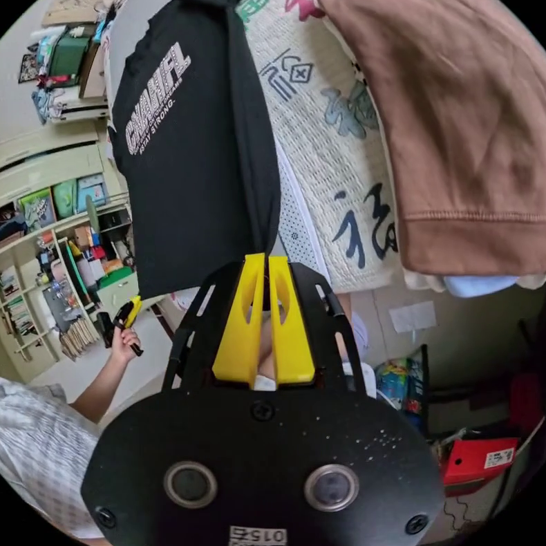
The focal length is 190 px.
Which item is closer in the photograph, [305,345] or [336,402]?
[336,402]

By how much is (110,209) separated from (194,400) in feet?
7.561

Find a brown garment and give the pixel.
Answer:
(479, 118)

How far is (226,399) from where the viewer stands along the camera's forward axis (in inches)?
1.90

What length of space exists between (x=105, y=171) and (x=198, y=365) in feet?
8.366

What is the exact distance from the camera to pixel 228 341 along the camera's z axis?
7.0 cm

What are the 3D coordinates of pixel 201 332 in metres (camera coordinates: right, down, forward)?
(-0.028, 0.024, 0.072)

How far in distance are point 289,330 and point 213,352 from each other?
1.20 inches

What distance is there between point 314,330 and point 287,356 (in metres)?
0.016

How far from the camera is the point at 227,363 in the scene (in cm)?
6.3

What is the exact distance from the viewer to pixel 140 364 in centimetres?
198.2

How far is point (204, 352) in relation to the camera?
65mm

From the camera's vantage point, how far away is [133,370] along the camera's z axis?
189.0 cm

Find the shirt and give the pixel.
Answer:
[193, 132]

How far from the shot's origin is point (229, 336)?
0.235ft

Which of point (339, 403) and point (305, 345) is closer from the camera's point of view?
point (339, 403)

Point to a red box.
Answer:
(483, 460)

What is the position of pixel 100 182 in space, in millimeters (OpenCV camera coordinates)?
(-1911, -978, 1474)

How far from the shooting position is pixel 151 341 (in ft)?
7.005
